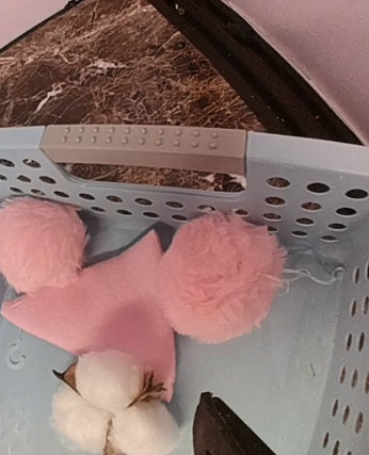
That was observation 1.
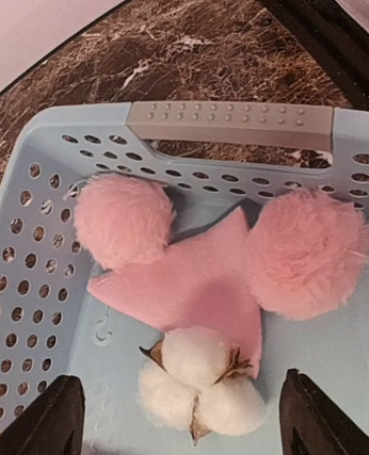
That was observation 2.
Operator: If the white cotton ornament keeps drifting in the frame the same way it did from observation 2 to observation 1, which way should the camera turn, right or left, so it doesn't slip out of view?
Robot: left
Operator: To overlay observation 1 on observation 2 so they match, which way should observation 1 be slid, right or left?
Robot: right
